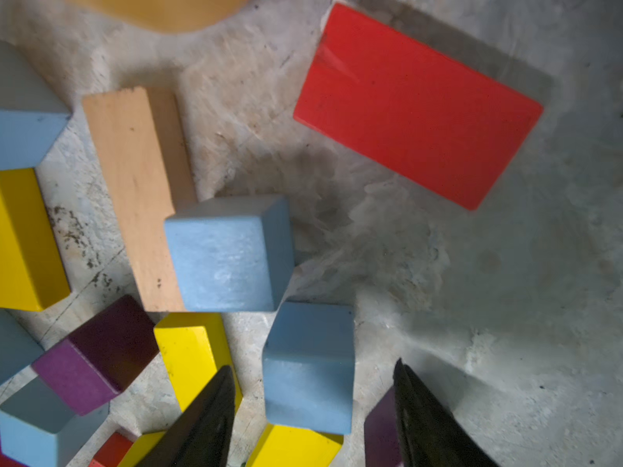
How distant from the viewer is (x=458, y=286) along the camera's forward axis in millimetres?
100

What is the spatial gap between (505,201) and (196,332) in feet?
0.41

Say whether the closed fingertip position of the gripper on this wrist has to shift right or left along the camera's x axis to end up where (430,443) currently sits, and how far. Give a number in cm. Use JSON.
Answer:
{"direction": "right", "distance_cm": 3.1}

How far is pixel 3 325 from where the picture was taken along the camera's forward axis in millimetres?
132

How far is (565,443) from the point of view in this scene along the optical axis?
0.12 metres

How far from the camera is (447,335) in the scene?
107 mm

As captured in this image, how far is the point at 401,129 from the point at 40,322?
19.2 cm

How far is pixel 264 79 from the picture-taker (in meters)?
0.09

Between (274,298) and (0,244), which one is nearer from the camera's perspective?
(274,298)

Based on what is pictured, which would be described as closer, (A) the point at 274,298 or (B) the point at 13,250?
(A) the point at 274,298

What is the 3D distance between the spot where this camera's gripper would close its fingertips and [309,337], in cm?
1.7

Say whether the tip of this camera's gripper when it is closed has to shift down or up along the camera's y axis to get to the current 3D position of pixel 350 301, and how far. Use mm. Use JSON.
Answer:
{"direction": "up", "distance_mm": 24}

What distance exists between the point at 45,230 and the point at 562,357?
0.718 ft

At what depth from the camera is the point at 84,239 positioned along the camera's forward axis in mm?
116

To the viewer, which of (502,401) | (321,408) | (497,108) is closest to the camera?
(497,108)

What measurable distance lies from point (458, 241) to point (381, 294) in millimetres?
33

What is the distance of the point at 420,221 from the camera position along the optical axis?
9.5cm

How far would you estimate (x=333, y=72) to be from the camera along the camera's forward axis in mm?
71

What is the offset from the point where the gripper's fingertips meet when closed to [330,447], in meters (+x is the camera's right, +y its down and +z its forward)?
(0.009, 0.037, 0.019)

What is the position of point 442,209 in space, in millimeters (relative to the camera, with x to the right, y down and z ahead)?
(46, -8, 92)

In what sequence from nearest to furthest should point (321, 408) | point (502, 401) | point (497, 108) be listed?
point (497, 108) < point (321, 408) < point (502, 401)

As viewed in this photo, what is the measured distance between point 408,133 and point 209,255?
6.5cm

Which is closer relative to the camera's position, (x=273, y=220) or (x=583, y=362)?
(x=273, y=220)

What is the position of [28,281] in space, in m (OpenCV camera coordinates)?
(-0.119, 0.019, 0.109)

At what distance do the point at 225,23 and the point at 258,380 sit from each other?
0.14 m

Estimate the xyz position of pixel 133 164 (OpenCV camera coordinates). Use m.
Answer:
(-0.059, -0.022, 0.087)

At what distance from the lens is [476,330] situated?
0.10 meters
